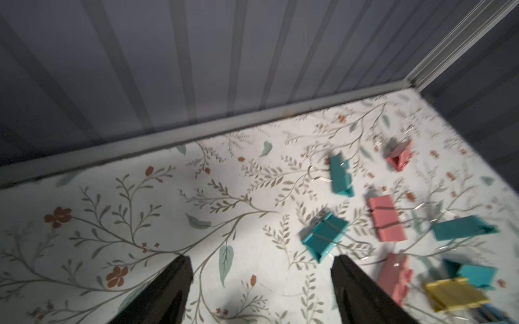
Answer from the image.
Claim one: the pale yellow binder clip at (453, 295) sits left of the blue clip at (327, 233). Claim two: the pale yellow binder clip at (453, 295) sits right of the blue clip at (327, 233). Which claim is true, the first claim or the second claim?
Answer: the second claim
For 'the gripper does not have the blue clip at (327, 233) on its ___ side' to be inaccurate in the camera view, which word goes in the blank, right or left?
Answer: right
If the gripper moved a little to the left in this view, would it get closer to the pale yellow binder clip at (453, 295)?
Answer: no
